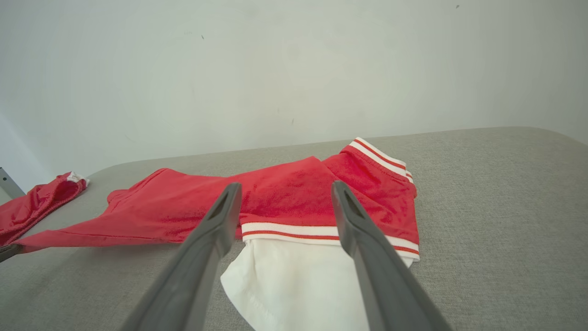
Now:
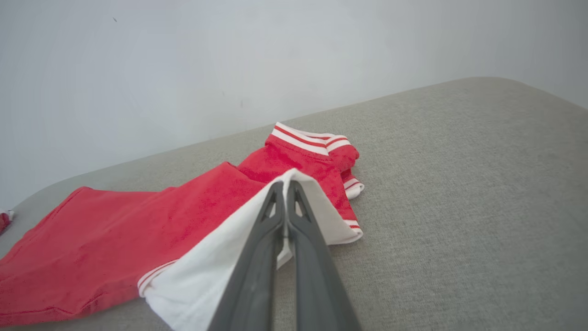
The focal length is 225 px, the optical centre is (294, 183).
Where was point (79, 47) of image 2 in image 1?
[169, 55]
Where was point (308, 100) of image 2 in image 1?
[354, 127]
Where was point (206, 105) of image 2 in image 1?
[262, 118]
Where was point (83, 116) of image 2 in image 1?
[158, 111]
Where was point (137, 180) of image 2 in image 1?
[200, 171]
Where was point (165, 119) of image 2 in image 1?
[225, 125]
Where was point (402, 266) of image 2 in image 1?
[434, 275]
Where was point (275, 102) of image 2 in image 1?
[324, 124]
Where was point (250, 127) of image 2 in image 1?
[296, 143]
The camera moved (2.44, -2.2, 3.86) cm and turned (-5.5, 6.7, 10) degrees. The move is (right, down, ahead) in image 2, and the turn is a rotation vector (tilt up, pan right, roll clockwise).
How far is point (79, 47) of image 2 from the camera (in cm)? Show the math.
Match in image 1: (169, 55)
Lens distortion: too large to triangulate
Depth by eye ≈ 47.7 cm
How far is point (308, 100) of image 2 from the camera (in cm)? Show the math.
Match in image 1: (354, 127)
Lens distortion: small
Without the rotation = (354, 127) rotated by (5.5, -6.7, -10) degrees = (316, 98)
Disparity in x = 316 - 308 = 8 px, too small to triangulate
Depth by eye ≈ 55.8 cm
